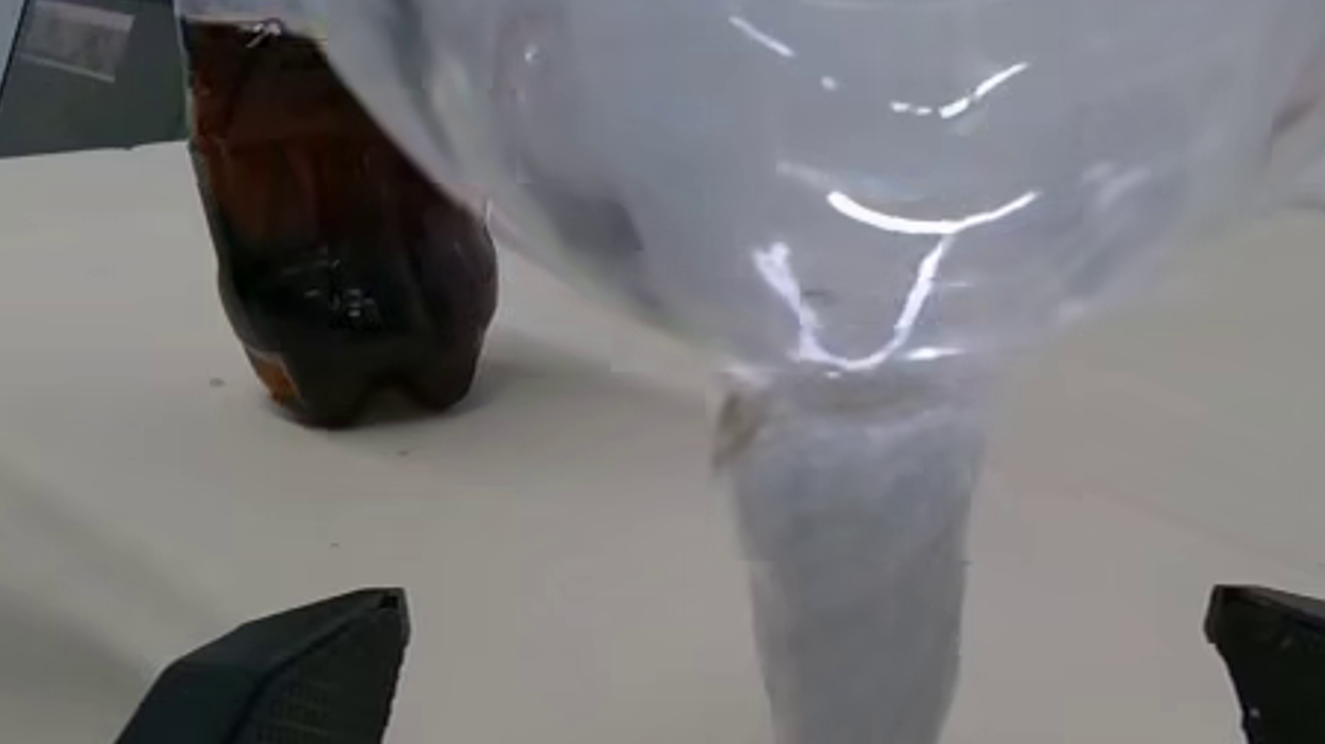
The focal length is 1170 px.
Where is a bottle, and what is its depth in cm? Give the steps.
Pixel: (355, 264)
Edges: (177, 3), (441, 409)
Size in the image = sqrt((441 - 177)**2 + (409 - 3)**2) = 484 px
Physical size ~ 11.3 cm
Distance from the camera = focal length * physical size / size in the image = 1170 * 11.3 / 484 = 27.3 cm
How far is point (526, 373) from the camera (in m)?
0.342
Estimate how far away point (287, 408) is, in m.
0.317
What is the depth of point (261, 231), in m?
0.278
